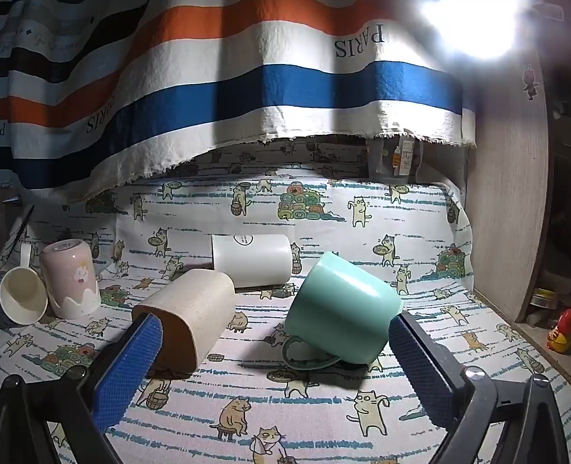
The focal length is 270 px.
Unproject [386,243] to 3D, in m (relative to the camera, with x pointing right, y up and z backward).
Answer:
(0.169, -0.018, -0.434)

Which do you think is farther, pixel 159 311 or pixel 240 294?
pixel 240 294

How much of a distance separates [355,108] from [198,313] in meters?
0.392

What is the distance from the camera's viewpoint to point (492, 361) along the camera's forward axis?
210 millimetres

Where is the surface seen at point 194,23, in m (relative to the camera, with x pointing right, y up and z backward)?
(-0.136, 0.321, -0.311)

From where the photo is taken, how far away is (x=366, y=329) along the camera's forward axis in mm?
210

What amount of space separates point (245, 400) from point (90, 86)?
0.576 m

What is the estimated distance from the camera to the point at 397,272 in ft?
1.403

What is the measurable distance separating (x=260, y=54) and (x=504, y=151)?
38.8cm

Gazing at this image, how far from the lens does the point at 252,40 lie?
33.0 cm

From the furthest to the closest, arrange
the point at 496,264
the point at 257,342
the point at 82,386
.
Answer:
1. the point at 496,264
2. the point at 257,342
3. the point at 82,386

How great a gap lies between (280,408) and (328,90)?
0.451m

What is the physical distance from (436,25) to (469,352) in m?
0.475

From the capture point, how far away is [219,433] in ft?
0.515

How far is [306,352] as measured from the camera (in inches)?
10.07

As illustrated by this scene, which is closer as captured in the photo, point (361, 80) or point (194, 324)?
point (194, 324)

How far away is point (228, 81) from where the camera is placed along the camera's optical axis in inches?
14.60

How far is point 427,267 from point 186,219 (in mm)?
434

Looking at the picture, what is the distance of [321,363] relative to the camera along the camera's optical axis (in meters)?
0.227

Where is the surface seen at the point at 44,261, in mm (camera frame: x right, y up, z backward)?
(-306, -37, -246)

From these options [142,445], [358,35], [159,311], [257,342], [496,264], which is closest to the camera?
[142,445]

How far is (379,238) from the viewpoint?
0.437m
